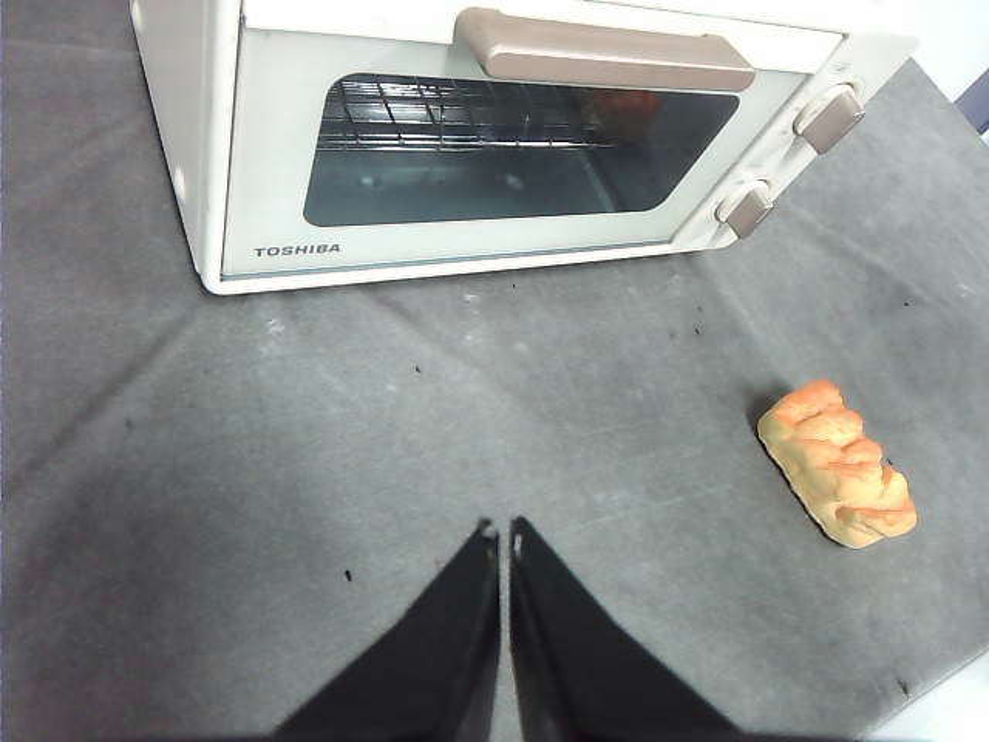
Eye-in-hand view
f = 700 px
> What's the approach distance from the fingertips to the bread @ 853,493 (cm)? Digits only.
24.7
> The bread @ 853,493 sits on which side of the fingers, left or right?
right
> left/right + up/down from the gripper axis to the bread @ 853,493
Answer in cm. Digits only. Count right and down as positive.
[20.3, 14.0]
